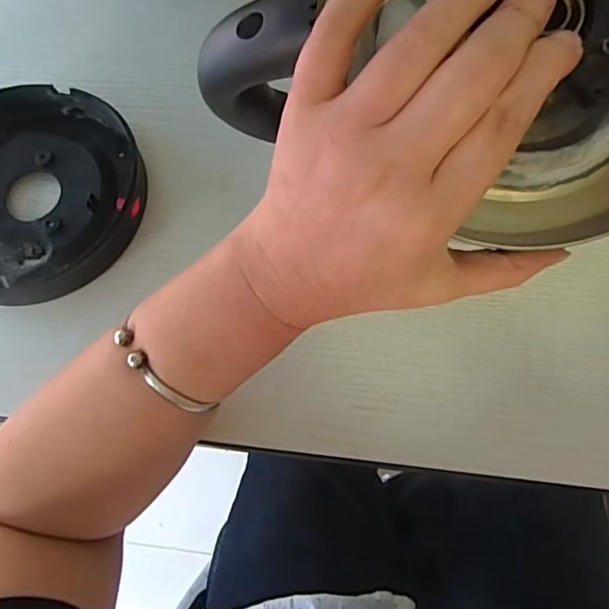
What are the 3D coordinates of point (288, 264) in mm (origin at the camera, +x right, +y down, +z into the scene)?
(-6, -16, 201)

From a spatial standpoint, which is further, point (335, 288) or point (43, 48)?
point (43, 48)

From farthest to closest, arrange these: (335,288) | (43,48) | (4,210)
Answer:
1. (43,48)
2. (4,210)
3. (335,288)

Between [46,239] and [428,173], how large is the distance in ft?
0.90

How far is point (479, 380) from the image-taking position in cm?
31.6

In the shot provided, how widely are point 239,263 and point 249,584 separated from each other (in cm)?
41.5

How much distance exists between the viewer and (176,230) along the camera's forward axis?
1.211ft

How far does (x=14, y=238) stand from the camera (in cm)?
34.1

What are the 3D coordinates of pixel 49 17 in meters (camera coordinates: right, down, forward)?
(-0.212, -0.240, 0.416)

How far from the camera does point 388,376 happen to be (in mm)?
317

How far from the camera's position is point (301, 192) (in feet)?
0.60

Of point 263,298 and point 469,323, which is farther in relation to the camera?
point 469,323

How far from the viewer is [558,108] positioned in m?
0.20

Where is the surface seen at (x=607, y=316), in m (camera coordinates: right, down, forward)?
(0.185, 0.006, 0.326)

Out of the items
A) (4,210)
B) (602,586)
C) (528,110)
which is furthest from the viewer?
(602,586)

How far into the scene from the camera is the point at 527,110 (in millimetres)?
157

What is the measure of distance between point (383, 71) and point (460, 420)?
218mm

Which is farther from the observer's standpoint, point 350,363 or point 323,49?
point 350,363

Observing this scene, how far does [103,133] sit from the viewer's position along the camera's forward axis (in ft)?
1.21

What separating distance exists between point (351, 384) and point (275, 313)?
0.392ft

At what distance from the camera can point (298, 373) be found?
32.0 centimetres

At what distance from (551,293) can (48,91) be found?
0.36 m
